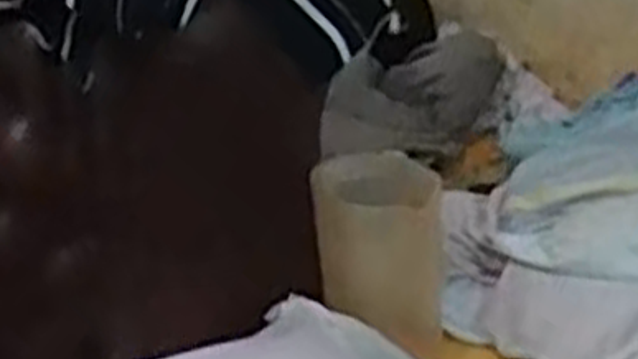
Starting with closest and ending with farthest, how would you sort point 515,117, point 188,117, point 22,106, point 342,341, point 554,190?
point 188,117, point 342,341, point 554,190, point 22,106, point 515,117

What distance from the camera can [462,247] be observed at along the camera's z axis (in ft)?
4.178

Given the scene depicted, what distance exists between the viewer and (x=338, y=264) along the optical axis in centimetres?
115.4

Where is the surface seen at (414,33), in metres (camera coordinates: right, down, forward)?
(0.154, -0.235, 1.886)

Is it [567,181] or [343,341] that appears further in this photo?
[567,181]

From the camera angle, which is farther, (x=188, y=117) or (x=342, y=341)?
(x=342, y=341)

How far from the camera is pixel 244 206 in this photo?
41.88 inches

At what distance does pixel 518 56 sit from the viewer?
1875 millimetres

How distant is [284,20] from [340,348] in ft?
1.009

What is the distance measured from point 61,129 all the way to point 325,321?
1.078 ft

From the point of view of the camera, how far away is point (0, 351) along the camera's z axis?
1.443m

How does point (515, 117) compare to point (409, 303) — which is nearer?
point (409, 303)

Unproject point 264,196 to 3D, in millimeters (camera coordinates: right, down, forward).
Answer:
(-51, 16, 1089)

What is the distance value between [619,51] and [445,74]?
26.3 centimetres

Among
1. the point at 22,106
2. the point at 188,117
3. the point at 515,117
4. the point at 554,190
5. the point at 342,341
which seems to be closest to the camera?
the point at 188,117

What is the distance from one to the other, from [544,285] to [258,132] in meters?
0.317

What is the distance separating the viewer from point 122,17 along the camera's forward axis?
979mm

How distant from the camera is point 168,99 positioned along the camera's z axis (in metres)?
1.033

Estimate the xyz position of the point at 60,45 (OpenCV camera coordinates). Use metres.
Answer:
(-0.243, -0.126, 1.090)

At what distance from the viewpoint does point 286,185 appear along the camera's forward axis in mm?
1123

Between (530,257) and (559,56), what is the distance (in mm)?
741

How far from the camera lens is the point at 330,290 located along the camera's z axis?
46.68 inches

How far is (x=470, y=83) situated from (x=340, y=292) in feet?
2.224
